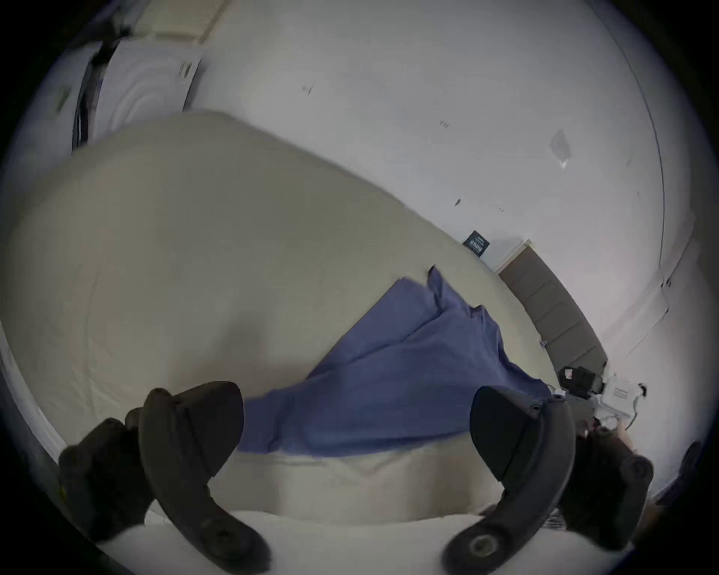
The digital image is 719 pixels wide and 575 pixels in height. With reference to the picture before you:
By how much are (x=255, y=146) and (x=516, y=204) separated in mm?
1409

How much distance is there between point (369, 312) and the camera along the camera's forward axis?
0.333 m

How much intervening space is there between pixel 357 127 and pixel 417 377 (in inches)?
40.58

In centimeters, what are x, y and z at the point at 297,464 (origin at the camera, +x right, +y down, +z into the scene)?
(-5.9, 16.8, 15.2)

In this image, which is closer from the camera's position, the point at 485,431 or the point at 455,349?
the point at 485,431

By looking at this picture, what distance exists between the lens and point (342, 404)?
0.212 meters

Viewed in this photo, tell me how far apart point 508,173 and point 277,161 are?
118.5 cm

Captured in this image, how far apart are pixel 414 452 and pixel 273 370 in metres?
0.202

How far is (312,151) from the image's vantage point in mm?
880

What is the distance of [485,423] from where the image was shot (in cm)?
6.9

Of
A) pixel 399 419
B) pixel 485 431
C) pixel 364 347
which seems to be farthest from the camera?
pixel 364 347

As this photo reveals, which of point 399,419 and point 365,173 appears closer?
point 399,419

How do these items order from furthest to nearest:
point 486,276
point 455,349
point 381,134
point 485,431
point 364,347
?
point 486,276
point 381,134
point 455,349
point 364,347
point 485,431

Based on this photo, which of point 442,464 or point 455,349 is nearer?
point 442,464

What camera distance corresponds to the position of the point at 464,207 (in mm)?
1070

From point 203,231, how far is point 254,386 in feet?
0.784

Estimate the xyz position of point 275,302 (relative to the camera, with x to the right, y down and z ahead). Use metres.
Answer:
(-0.109, 0.018, 0.262)

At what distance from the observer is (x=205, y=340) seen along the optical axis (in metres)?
0.181

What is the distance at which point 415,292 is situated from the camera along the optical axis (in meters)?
0.435

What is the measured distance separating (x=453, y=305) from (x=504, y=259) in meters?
1.145

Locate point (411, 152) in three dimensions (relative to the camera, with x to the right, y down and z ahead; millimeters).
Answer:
(252, -665, 887)

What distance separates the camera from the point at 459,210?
108.7 centimetres

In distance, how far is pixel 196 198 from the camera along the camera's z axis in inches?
11.21
